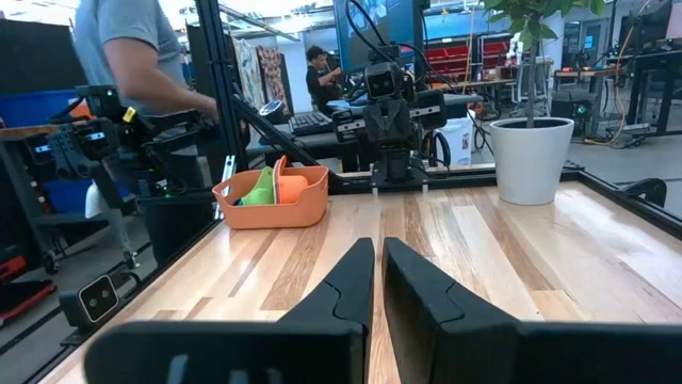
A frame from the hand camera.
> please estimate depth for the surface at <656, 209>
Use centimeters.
51.6
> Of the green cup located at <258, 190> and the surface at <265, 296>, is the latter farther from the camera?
no
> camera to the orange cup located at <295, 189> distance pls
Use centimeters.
63.9
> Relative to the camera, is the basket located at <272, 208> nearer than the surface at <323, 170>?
yes
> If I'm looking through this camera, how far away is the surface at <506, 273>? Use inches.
16.9
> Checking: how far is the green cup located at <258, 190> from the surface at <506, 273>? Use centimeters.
43.9
